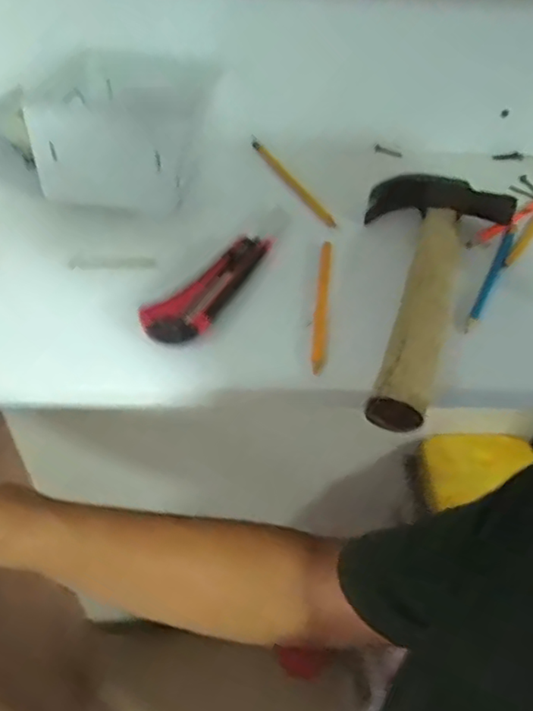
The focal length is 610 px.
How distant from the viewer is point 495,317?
462mm

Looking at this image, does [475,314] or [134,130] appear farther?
[134,130]

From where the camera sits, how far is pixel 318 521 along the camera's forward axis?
1161 mm

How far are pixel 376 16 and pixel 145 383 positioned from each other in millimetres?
359

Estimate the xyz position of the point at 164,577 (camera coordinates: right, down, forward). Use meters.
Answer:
(-0.068, 0.150, 0.407)

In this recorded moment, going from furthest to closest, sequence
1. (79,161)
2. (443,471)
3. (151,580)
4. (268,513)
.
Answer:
1. (268,513)
2. (443,471)
3. (79,161)
4. (151,580)

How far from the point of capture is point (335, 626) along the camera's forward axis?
17.00 inches

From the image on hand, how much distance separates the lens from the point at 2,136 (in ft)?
1.790

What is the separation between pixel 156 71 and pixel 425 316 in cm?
34.5

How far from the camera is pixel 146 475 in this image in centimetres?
111.8

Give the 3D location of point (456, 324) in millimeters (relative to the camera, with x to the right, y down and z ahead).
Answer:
(141, -23, 449)

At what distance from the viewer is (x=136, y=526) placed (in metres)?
0.406

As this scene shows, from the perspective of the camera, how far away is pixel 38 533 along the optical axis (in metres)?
0.368

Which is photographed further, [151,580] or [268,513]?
[268,513]

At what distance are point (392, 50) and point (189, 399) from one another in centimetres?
36.7

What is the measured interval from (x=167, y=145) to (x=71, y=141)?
85 millimetres

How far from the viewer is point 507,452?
38.01 inches

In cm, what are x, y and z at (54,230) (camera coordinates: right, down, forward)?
(-17.1, -10.1, 49.4)

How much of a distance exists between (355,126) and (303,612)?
0.522 metres

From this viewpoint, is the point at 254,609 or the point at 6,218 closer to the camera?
the point at 254,609

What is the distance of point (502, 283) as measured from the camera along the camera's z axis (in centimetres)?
49.1

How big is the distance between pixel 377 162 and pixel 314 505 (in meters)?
0.667

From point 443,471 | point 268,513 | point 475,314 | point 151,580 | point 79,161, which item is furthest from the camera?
point 268,513
